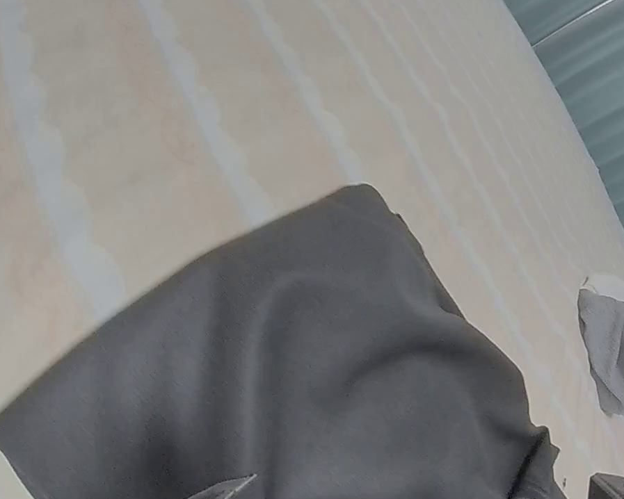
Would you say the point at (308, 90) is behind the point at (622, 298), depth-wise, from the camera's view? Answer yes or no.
No
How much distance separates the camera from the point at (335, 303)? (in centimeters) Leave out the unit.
15.8
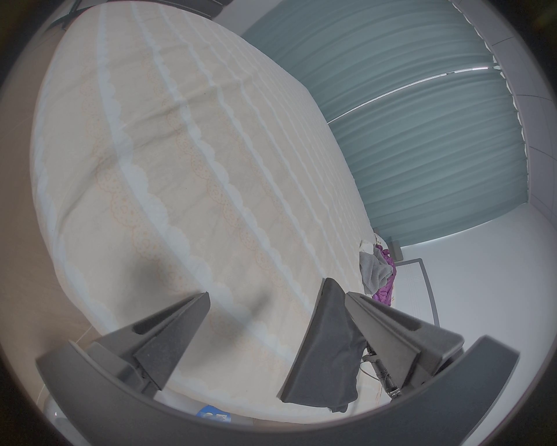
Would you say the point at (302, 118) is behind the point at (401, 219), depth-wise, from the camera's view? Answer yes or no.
No
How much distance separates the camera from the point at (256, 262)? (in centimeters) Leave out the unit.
15.4
